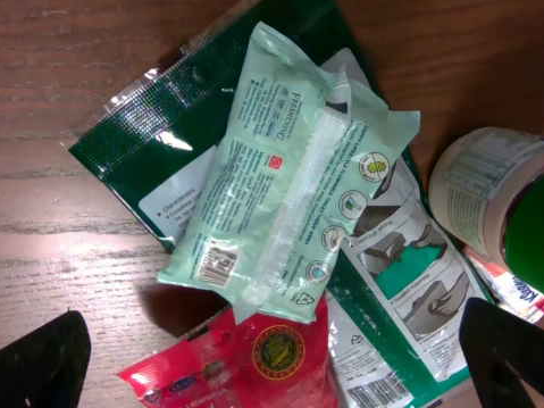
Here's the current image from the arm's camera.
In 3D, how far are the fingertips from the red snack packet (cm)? From the end effector fingertips to the red snack packet it is 11.7 centimetres.
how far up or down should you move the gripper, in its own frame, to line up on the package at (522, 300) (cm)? For the arm to point straight at the package at (522, 300), its up/down shift in the gripper frame is 8.8 centimetres down.
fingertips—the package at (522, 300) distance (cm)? The distance from the fingertips to the package at (522, 300) is 22.6 centimetres.
